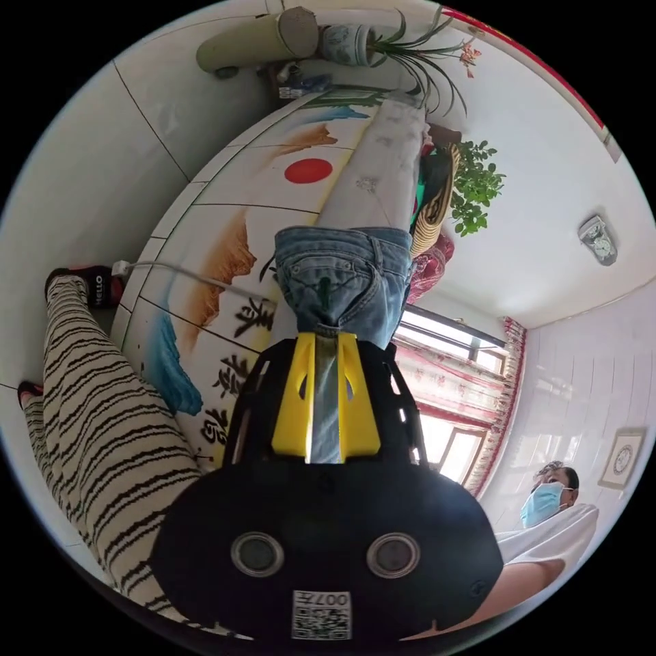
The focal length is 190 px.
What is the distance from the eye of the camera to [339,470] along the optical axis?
4.9 centimetres

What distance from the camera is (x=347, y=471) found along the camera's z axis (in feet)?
0.16

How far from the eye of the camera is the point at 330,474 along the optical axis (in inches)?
1.88

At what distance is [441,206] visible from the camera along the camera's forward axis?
1.336 feet
